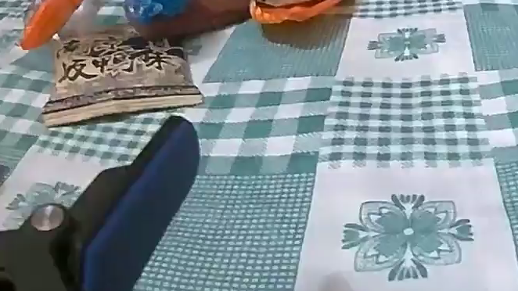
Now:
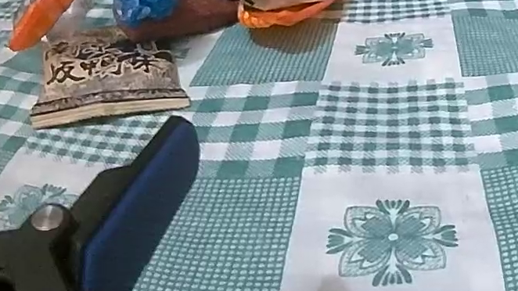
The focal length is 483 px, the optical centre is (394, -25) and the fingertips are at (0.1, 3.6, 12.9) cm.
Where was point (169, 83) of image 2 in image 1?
[182, 80]
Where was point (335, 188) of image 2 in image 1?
[350, 184]
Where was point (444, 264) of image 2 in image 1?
[459, 259]
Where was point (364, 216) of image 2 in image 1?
[379, 211]
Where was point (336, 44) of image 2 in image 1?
[349, 40]
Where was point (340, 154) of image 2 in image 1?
[355, 149]
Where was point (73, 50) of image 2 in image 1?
[85, 48]
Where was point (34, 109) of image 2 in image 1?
[46, 107]
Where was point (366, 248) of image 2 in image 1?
[381, 243]
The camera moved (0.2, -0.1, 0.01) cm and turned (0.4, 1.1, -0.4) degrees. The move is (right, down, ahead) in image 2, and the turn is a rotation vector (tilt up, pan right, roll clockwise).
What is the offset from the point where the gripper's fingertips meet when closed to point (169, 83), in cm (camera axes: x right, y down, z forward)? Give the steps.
Same point in image 1: (182, 80)
Lens distortion: too large to triangulate
Depth ≈ 24.6 cm
Right of the camera ≈ -12.7 cm
Down from the camera ≈ 6.1 cm
From the fingertips = (right, down, depth) − fingertips = (-12.7, 6.1, 24.6) − (0.1, 3.6, 12.9) = (-12.8, 2.5, 11.7) cm
Between the fingers? no
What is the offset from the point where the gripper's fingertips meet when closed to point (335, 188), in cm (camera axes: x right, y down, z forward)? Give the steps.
Same point in image 1: (350, 184)
Lens distortion: too large to triangulate
Depth ≈ 19.0 cm
Right of the camera ≈ -2.5 cm
Down from the camera ≈ 9.1 cm
From the fingertips = (right, down, depth) − fingertips = (-2.5, 9.1, 19.0) − (0.1, 3.6, 12.9) = (-2.6, 5.5, 6.1) cm
Between the fingers? no
